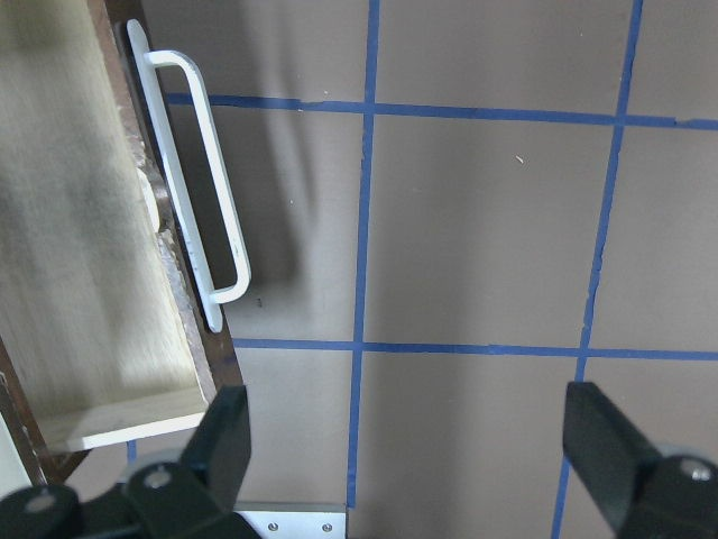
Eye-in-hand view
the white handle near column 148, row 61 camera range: 32.4 cm
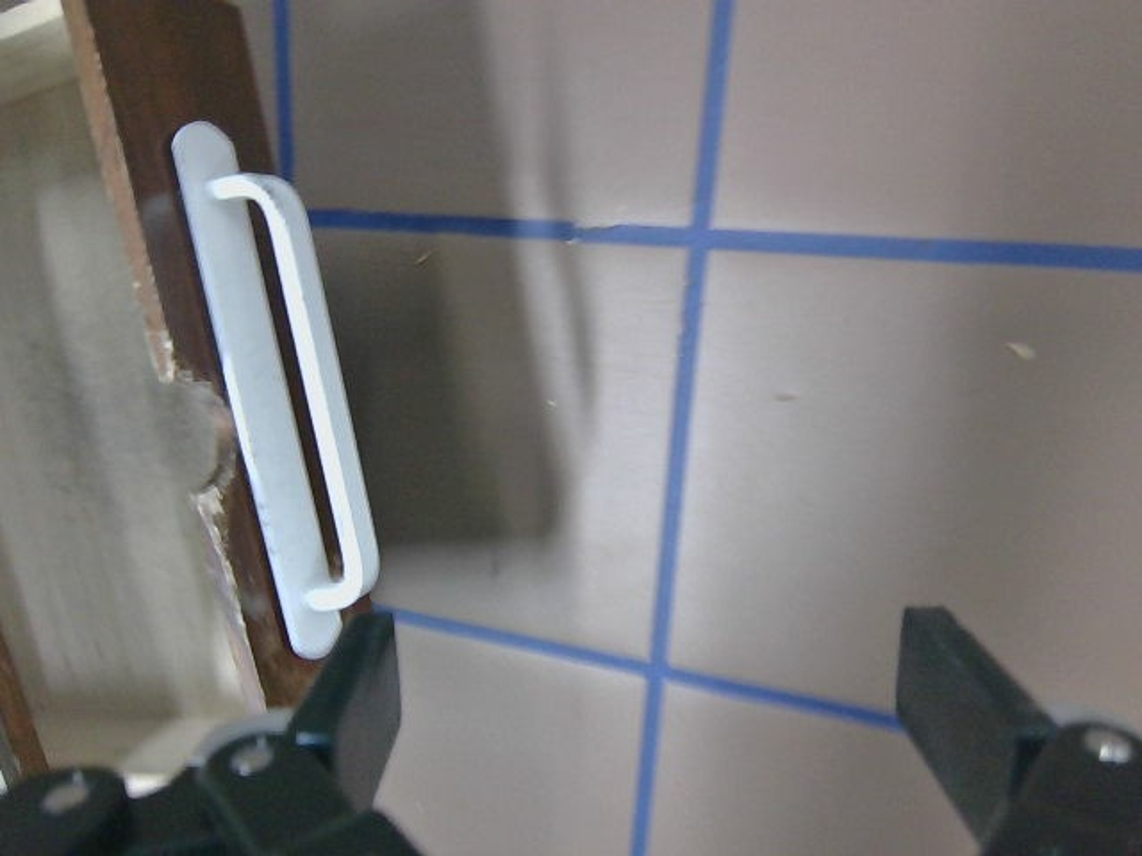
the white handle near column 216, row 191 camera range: 29.4 cm
